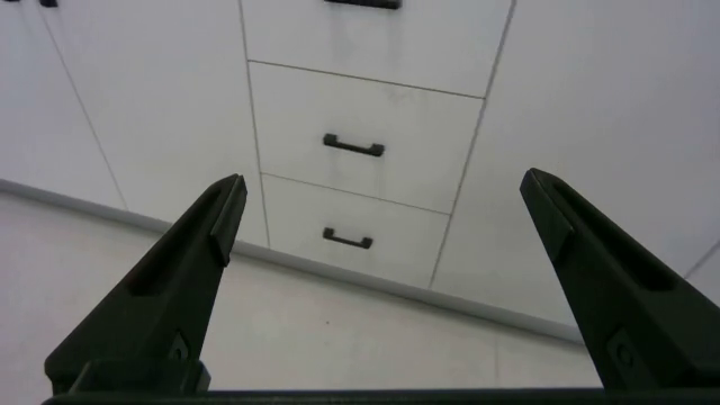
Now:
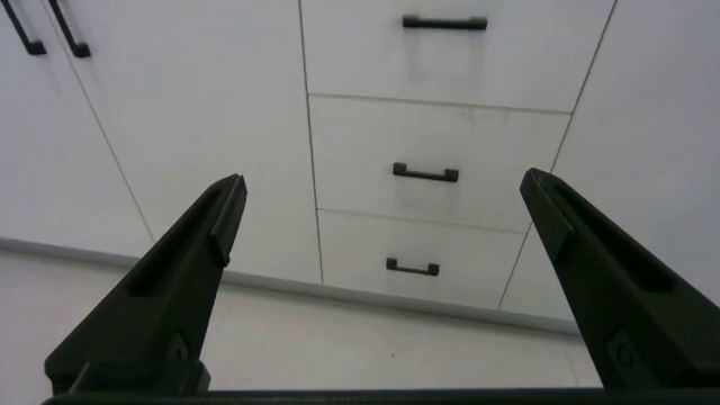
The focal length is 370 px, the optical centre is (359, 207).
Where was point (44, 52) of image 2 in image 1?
[18, 1]
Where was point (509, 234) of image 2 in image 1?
[434, 214]
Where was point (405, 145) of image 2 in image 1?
[337, 117]
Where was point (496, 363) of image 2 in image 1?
[423, 341]
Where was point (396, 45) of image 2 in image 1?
[321, 17]
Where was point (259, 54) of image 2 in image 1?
[204, 18]
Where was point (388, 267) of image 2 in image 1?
[325, 236]
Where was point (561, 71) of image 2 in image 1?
[472, 55]
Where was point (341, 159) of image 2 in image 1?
[279, 125]
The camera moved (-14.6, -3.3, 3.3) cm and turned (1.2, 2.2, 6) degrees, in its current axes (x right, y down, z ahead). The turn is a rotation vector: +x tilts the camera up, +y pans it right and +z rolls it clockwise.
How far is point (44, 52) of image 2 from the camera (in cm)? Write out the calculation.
In image 1: (18, 1)
Lens distortion: small
Corrected for the turn = (18, 1) rotated by (-1.2, -2.2, -6) degrees = (-26, 42)
Shift in x = -26 - 44 = -70 px
Pixels from centre = -26 - 359 = -385 px
Depth = (focal length * move right - pixels from centre * move ahead) / shift = (370 * (-14.6) - (-385) * 3.3) / (-70) = (-5402 - (-1270.5)) / (-70) = -4131.5 / (-70) = 59.0 cm
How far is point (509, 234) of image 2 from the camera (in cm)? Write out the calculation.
In image 1: (434, 214)
Lens distortion: small
Corrected for the turn = (434, 214) rotated by (-1.2, -2.2, -6) degrees = (420, 215)
Shift in x = 420 - 509 = -89 px
Pixels from centre = 420 - 359 = 61 px
Depth = (focal length * move right - pixels from centre * move ahead) / shift = (370 * (-14.6) - 61 * 3.3) / (-89) = (-5402 - 201.3) / (-89) = -5603.3 / (-89) = 63.0 cm
